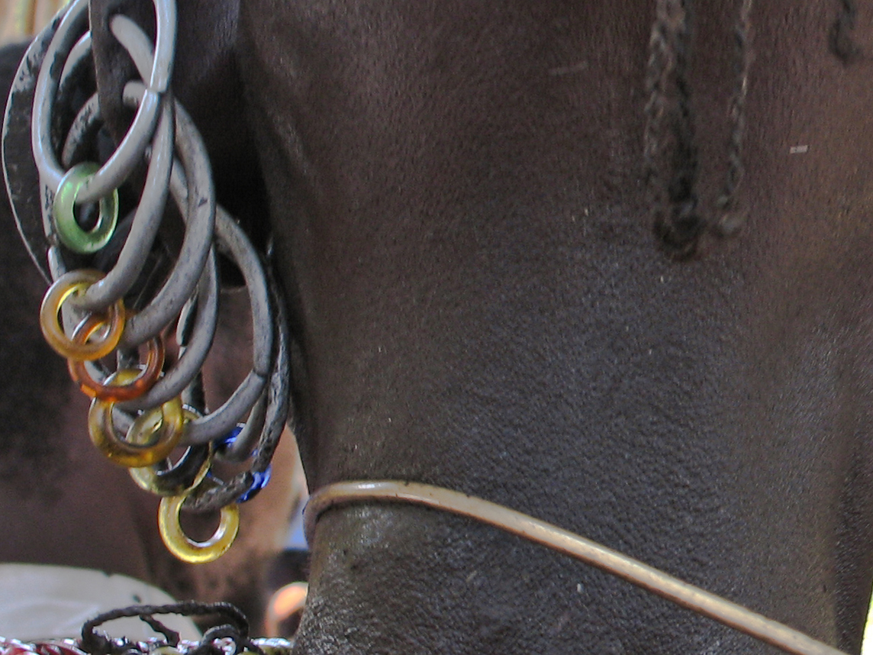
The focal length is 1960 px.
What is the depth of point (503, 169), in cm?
31.6
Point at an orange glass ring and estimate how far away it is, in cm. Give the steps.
Pixel: (97, 331)
Edge pixels: (53, 283), (107, 355)
Span in pixels = sqrt((107 - 53)^2 + (355 - 283)^2) = 90 px
Real span: about 1.6 cm
Distance = focal length * real span / span in pixels = 1960 * 1.6 / 90 = 34.8 cm
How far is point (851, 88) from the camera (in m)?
0.322
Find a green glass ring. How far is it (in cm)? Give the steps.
Pixel: (71, 221)
Edge pixels: (77, 165), (88, 254)
Span in pixels = sqrt((88 - 77)^2 + (254 - 165)^2) = 90 px
Real span: about 1.6 cm
Distance = focal length * real span / span in pixels = 1960 * 1.6 / 90 = 34.8 cm
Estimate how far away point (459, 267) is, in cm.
31.7
